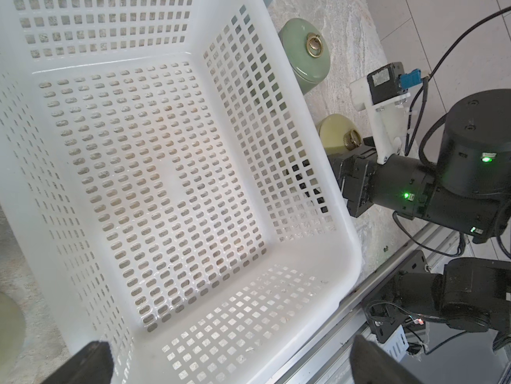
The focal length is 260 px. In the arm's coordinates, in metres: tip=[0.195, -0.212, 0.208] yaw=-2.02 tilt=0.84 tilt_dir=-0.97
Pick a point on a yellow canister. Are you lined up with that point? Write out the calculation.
Yellow canister: at (335, 132)
Going straight down, the gripper lands at: (139, 294)
Error right in the image ≈ 0.219 m
Error up in the image ≈ 0.184 m
Image right, in the arm's axes = (cos(yaw), sin(yaw)) = (cos(-2.02), sin(-2.02)) = (-0.434, -0.901)
Image up, in the arm's axes = (-sin(yaw), cos(yaw)) = (0.901, -0.434)
Move = error right × image right + error up × image up = 0.219 × (-0.434, -0.901) + 0.184 × (0.901, -0.434) = (0.071, -0.277) m
Target = tip + move = (0.195, -0.212) + (0.071, -0.277) = (0.266, -0.489) m
Length of the move = √(0.071² + (-0.277)²) = 0.286 m
Lined up (within 0.02 m)? 0.286 ≥ 0.02, so no
